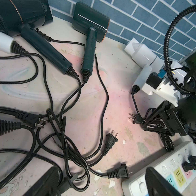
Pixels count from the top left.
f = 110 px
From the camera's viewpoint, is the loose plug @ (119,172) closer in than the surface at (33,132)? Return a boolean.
false
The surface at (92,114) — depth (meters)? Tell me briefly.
Relative to the camera, the surface at (92,114) sits at a depth of 0.271 meters.
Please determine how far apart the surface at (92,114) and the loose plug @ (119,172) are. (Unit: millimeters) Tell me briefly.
Taking depth into account, the surface at (92,114) and the loose plug @ (119,172) are 133 millimeters apart.
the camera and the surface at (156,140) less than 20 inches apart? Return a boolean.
true
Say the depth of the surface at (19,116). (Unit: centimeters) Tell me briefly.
Along the camera's viewing axis, the surface at (19,116) is 19.9 centimeters out.
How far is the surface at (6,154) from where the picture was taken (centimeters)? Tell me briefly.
Along the camera's viewing axis, the surface at (6,154) is 17.6 centimeters out.
